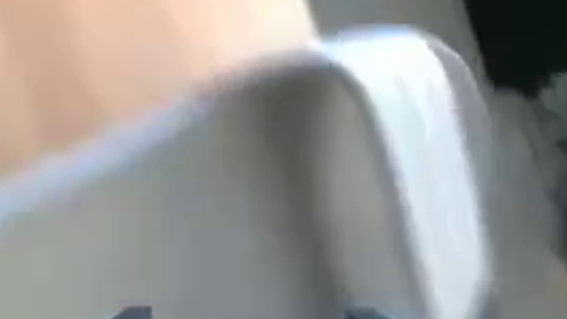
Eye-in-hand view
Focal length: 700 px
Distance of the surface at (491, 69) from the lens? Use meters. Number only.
2.46
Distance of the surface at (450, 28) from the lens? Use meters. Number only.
2.30
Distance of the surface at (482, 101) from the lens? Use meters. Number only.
2.36
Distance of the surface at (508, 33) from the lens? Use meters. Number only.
2.38
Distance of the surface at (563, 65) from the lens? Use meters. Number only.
2.34
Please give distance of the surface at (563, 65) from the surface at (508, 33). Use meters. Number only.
0.20
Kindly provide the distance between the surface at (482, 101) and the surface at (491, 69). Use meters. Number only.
0.16
